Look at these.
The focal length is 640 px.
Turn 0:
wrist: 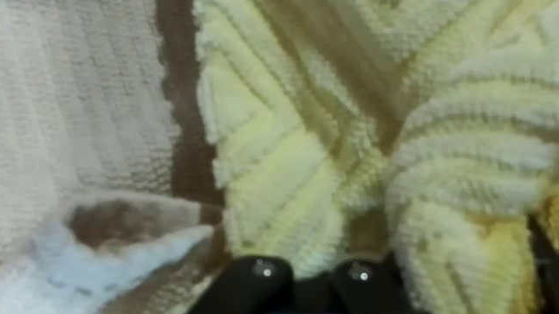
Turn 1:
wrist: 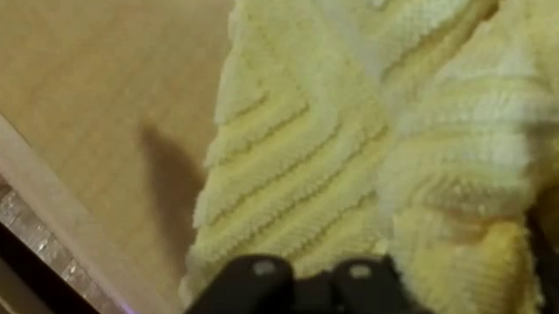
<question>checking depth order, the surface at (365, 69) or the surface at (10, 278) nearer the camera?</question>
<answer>The surface at (365, 69)</answer>
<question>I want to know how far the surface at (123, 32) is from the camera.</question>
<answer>About 21.0 centimetres</answer>
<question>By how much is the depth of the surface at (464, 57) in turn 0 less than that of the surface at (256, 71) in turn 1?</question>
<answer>2.7 centimetres</answer>
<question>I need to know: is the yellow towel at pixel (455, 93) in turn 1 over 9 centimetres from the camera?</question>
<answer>Yep</answer>
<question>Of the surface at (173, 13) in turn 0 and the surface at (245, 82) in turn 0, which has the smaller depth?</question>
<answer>The surface at (245, 82) in turn 0</answer>
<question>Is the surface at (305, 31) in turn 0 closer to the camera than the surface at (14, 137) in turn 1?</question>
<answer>Yep</answer>
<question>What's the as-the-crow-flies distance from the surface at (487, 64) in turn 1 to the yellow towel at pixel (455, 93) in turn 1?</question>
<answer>About 0.9 centimetres</answer>
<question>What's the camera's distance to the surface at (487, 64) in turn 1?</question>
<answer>About 13.3 centimetres</answer>
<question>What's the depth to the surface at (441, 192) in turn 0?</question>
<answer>About 12.6 centimetres</answer>
